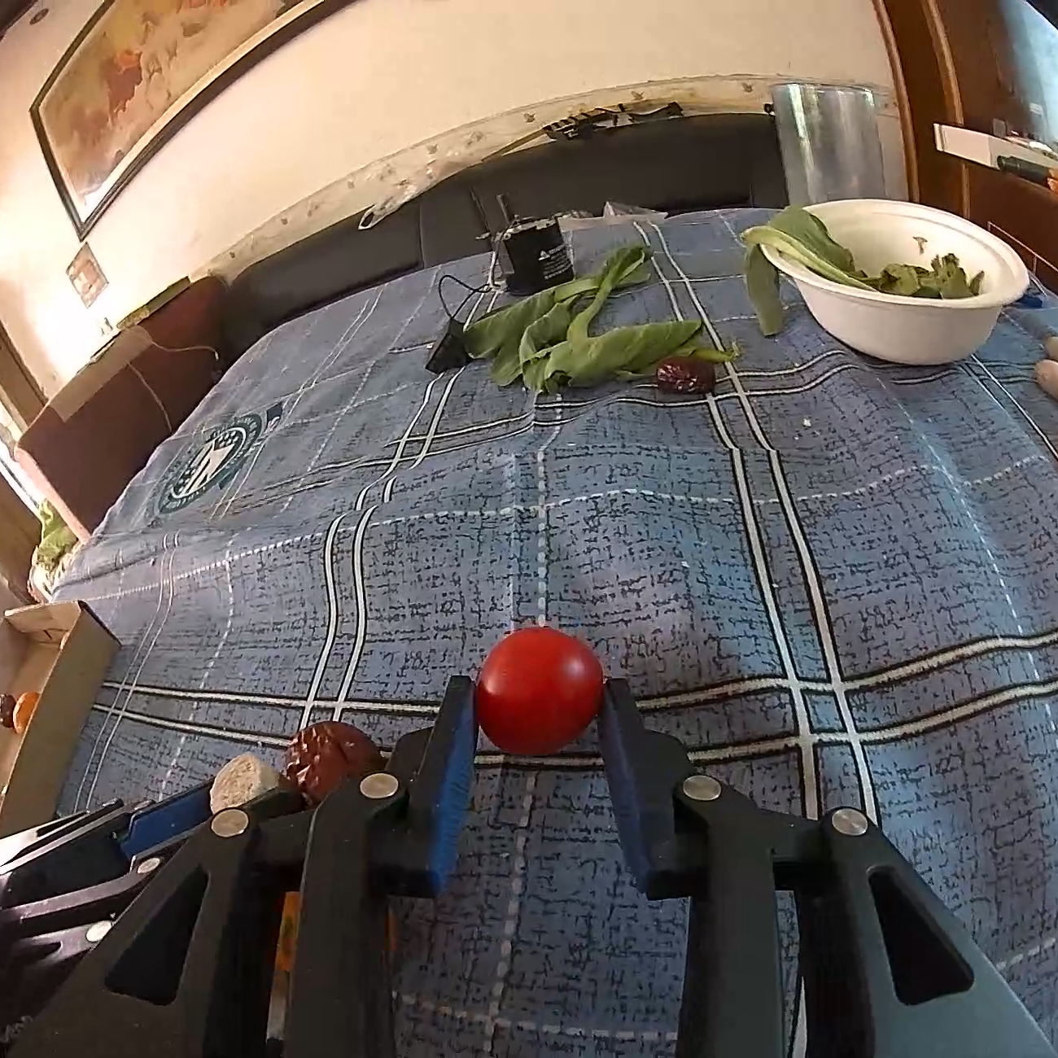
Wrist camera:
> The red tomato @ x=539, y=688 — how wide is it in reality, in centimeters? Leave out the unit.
3.0
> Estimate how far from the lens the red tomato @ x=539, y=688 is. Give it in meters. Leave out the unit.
0.111
